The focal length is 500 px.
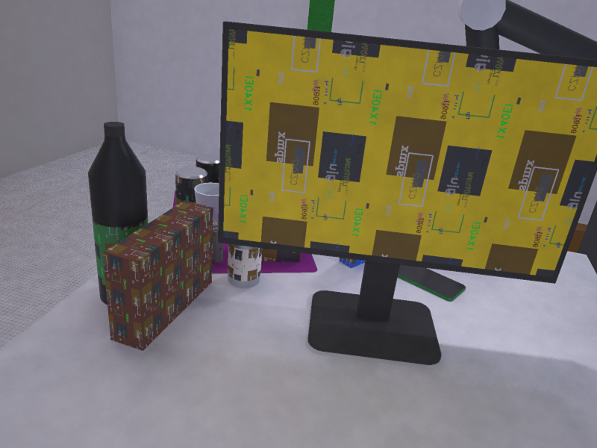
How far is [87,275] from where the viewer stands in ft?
7.839

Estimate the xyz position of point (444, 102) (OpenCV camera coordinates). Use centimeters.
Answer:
(20.5, -17.1, 70.5)

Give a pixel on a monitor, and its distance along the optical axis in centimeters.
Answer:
(401, 166), 75.0 centimeters

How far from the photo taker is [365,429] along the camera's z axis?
67.6 cm

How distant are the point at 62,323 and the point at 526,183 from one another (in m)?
0.759

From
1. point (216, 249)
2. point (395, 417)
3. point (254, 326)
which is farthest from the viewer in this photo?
point (216, 249)

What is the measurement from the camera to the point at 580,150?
71.7 cm

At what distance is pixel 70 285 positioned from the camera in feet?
7.547

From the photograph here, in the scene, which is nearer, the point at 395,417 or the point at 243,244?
the point at 395,417

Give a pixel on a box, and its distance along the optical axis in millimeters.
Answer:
(158, 272), 766 millimeters

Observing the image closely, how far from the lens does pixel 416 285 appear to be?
1.015 meters

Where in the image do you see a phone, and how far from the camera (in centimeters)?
(431, 282), 102.2 centimeters

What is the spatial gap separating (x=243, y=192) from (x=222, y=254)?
0.270 m

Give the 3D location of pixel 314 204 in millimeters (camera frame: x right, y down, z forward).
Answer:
(25, -30, 789)

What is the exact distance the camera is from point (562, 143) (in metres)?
0.715

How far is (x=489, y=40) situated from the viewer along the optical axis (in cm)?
100.1

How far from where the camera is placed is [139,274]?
71.5 centimetres

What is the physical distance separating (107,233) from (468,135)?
57.6 centimetres

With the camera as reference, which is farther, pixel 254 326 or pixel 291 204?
pixel 254 326

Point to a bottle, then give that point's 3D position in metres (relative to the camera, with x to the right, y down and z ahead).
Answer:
(116, 195), at (-0.283, -0.045, 0.778)

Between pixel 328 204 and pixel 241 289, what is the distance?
275 millimetres
